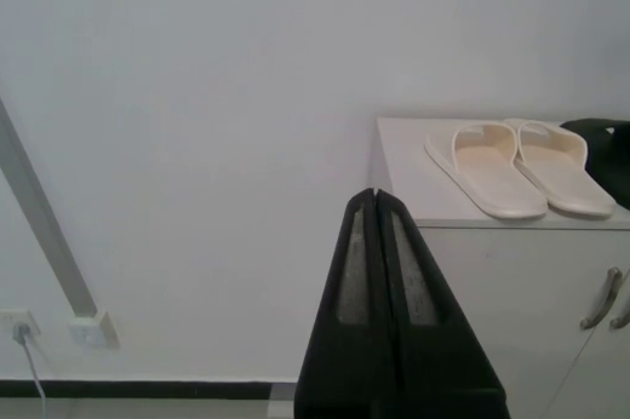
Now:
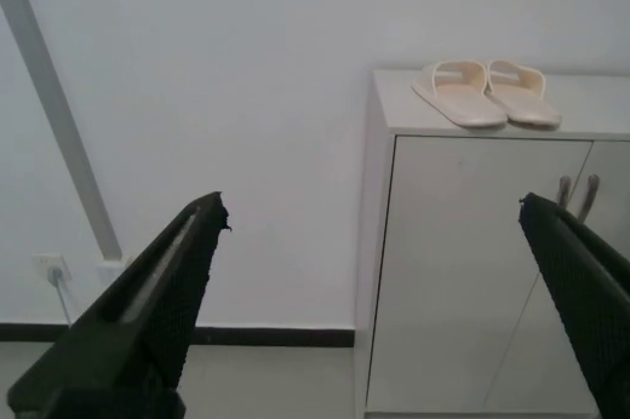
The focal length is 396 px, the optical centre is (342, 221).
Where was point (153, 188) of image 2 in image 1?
[127, 243]
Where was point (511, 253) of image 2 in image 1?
[543, 347]
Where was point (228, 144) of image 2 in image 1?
[211, 197]
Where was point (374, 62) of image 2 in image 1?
[380, 107]
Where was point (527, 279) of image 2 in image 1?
[559, 370]
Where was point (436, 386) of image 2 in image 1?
out of view
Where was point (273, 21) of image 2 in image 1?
[260, 62]
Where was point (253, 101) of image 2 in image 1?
[239, 150]
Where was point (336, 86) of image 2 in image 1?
[335, 134]
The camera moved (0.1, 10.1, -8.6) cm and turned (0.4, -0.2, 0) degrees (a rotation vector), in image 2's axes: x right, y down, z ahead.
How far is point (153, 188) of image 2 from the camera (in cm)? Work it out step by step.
Same point in image 1: (127, 243)
Lens distortion: small
Without the rotation = (127, 243) rotated by (-0.4, 0.2, 0) degrees = (129, 246)
Parallax in y = 246 - 188 = 58 px
Pixels from centre = 246 - 221 = 25 px
Depth = (focal length * move down - pixels from centre * move ahead) / parallax = (396 * 10.1 - 25 * (-8.6)) / 58 = (3999.6 - (-215)) / 58 = 4214.6 / 58 = 72.7 cm
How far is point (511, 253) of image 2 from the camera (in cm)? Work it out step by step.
Same point in image 1: (543, 347)
Lens distortion: small
Without the rotation = (543, 347) rotated by (-0.4, 0.2, 0) degrees = (545, 350)
Parallax in y = 350 - 253 = 97 px
Pixels from centre = 350 - 221 = 129 px
Depth = (focal length * move down - pixels from centre * move ahead) / parallax = (396 * 10.1 - 129 * (-8.6)) / 97 = (3999.6 - (-1109.4)) / 97 = 5109 / 97 = 52.7 cm
